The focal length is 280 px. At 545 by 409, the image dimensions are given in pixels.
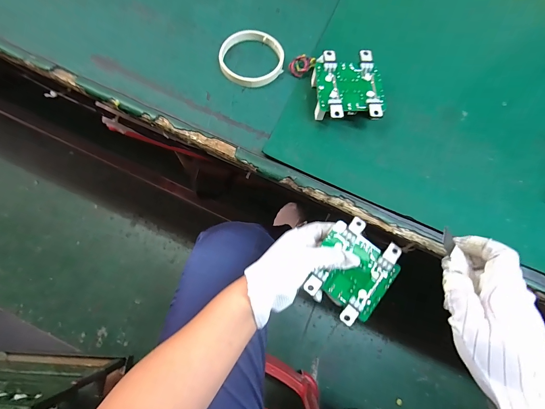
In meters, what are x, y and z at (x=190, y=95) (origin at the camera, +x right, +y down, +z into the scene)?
(-0.110, -0.147, 0.372)

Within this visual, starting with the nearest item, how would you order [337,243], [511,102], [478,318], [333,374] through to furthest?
[478,318] < [337,243] < [511,102] < [333,374]

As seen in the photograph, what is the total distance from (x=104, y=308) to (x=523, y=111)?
1153mm

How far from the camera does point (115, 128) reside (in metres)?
0.630

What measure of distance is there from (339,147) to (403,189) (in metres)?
0.095

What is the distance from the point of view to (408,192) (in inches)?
13.78

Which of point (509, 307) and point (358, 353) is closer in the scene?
point (509, 307)

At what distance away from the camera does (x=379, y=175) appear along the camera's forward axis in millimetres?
352

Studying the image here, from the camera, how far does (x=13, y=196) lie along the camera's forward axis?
99.1cm

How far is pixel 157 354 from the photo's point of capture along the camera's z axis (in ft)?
0.954

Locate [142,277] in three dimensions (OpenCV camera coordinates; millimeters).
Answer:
(-447, 249, 960)

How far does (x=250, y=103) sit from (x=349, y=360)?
0.899 meters

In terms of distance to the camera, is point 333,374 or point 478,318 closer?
point 478,318

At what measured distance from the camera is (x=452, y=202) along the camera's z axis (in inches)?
13.85

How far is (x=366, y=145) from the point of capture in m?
0.362

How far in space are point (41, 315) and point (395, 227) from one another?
1.133 metres

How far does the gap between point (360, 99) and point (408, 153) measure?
0.096 m

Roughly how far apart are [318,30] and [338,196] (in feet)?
0.855

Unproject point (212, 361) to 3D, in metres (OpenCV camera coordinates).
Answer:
(-0.060, 0.158, 0.284)

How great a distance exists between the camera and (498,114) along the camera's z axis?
1.287 ft

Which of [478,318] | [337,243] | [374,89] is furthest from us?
[374,89]

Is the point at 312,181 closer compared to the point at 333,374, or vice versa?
the point at 312,181

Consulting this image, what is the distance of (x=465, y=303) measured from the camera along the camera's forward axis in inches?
9.09
